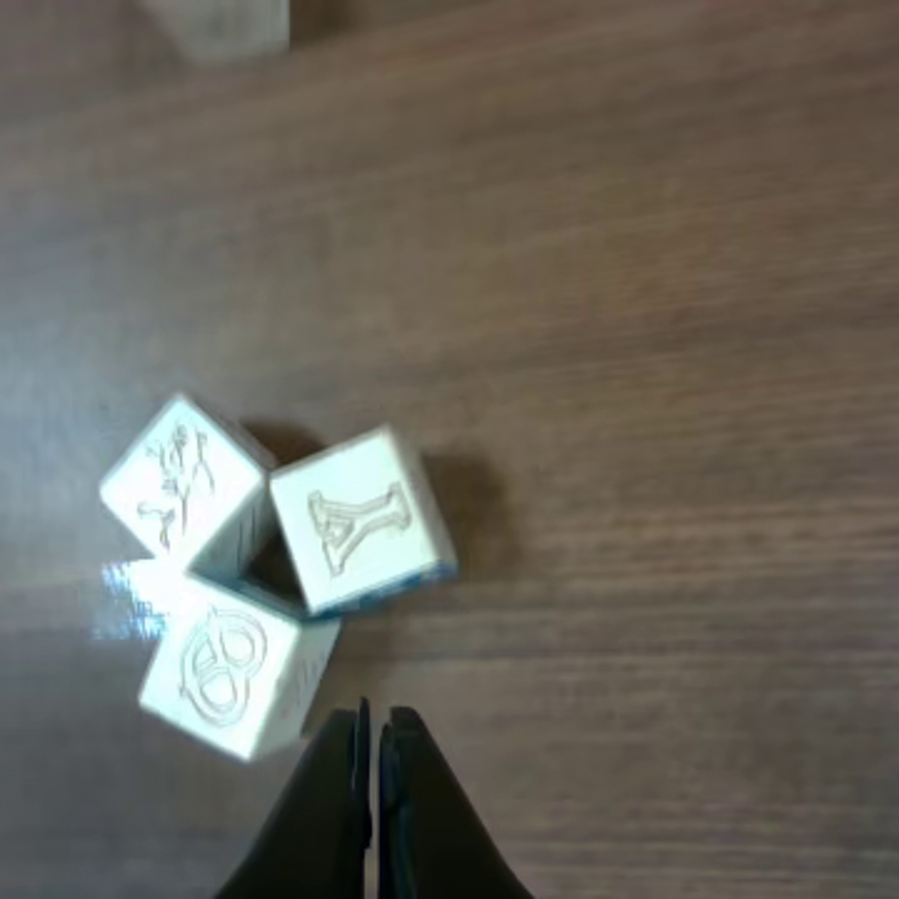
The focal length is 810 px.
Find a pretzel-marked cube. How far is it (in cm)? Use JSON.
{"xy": [243, 653], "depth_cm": 16.9}
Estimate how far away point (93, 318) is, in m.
0.229
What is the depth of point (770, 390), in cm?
18.0
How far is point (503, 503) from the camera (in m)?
0.191
